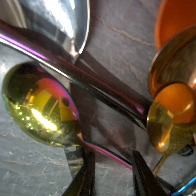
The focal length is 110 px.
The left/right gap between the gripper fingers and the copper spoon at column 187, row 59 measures 4.1 cm to the right.
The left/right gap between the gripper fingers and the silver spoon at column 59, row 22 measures 2.9 cm to the left.
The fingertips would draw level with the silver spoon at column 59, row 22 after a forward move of 0.5 cm.
